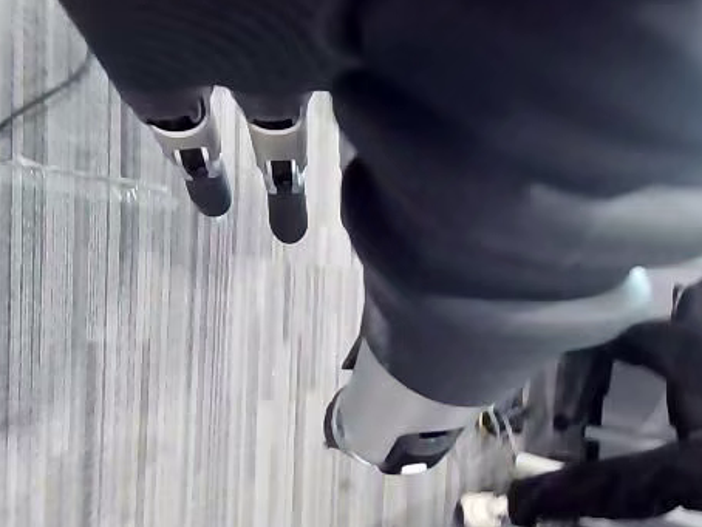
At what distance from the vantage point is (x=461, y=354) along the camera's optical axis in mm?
81

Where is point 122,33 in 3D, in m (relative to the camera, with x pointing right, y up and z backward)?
(-0.036, 0.037, -0.077)

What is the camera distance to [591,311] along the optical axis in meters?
0.08

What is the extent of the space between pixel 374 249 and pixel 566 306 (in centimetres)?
3.1

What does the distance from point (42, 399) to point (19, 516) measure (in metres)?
0.15

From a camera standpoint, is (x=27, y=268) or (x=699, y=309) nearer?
(x=27, y=268)

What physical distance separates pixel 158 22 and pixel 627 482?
1.43 meters

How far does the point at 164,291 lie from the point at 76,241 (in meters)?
0.14

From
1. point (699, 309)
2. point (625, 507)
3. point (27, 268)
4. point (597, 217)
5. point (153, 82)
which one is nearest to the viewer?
point (597, 217)

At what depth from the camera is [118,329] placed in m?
0.69

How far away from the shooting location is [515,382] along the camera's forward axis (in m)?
0.10

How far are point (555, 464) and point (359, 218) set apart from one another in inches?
68.77

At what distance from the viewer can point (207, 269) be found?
30.88 inches

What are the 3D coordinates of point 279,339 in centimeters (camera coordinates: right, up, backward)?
(-13.6, -14.5, -88.7)

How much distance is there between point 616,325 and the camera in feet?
0.26

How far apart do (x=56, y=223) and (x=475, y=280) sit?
682 millimetres

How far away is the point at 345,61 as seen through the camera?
0.07 meters

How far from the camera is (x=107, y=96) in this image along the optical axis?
656mm

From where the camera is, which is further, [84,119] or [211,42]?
[84,119]

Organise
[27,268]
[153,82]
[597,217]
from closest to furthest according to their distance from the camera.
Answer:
[597,217] → [153,82] → [27,268]

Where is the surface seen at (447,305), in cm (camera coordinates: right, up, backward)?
(1.5, -0.7, -7.3)

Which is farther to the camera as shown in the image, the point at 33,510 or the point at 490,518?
the point at 490,518

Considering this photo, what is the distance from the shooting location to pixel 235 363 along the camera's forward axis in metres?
0.83
